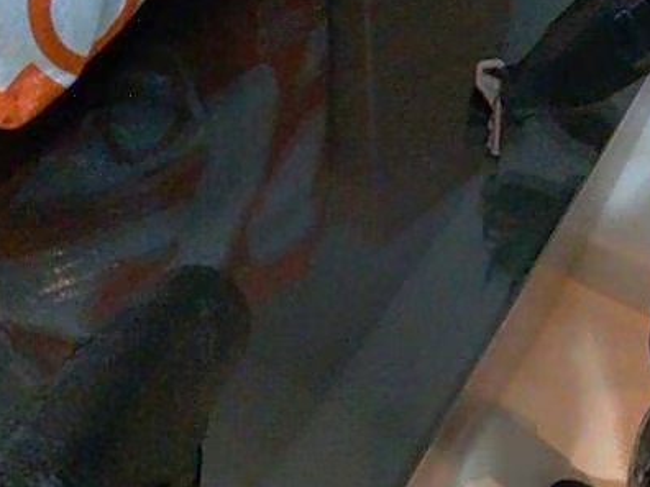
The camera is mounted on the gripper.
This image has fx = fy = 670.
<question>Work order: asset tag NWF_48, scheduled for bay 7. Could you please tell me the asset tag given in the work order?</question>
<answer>NWF_48</answer>
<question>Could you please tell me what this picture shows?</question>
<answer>It shows a dark, glossy surface with blurred reflections, dark rounded shapes at the lower left and upper right, a small pinkish key-like object near the upper right one, and a shiny, pale and tan area along the right side.</answer>
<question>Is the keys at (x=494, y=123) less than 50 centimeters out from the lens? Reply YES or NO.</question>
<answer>YES</answer>
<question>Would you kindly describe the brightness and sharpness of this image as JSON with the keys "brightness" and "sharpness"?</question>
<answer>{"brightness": "mostly dim", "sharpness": "soft and grainy"}</answer>
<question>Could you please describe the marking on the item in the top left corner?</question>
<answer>It has a curved orange band on a pale background.</answer>
